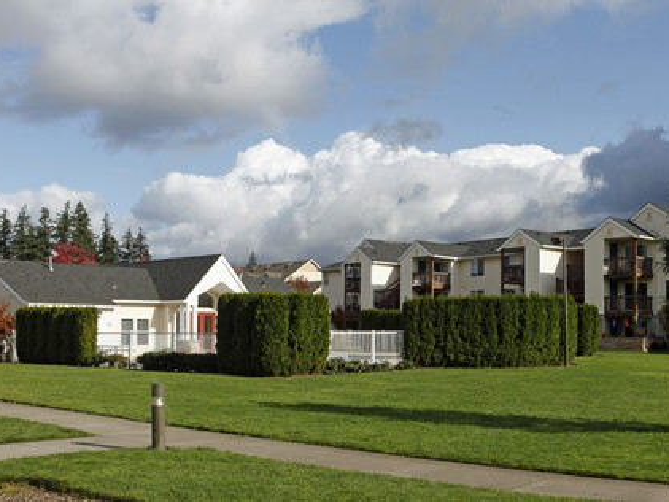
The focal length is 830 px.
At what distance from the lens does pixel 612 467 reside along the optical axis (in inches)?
397

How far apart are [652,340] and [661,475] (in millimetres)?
44919

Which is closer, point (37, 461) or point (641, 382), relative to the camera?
point (37, 461)

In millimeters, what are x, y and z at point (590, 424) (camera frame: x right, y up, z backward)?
(4456, -3031, -14346)

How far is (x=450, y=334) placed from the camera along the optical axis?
33.5 meters

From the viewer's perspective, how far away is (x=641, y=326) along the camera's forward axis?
5665 centimetres

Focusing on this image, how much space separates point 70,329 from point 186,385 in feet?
47.4

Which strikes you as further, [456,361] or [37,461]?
[456,361]

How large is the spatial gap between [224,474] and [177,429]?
186 inches

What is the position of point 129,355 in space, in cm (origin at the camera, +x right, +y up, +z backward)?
(-839, -426, -3417)

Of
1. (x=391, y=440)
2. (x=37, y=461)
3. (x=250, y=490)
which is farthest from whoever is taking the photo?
(x=391, y=440)

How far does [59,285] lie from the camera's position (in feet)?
143

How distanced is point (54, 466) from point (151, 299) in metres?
35.1

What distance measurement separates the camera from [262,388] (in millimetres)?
22723

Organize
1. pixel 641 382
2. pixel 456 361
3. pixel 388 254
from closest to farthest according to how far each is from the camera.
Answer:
pixel 641 382, pixel 456 361, pixel 388 254

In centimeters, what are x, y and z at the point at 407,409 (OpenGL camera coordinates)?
(151, -327, -1711)

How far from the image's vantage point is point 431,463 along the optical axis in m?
10.8

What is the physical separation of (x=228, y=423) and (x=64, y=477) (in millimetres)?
5358

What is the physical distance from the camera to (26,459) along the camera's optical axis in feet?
34.8

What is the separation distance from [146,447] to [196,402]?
6.37 m

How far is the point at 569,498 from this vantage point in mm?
8462

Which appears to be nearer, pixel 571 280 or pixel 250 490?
pixel 250 490

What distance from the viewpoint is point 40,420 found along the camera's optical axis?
49.6 ft
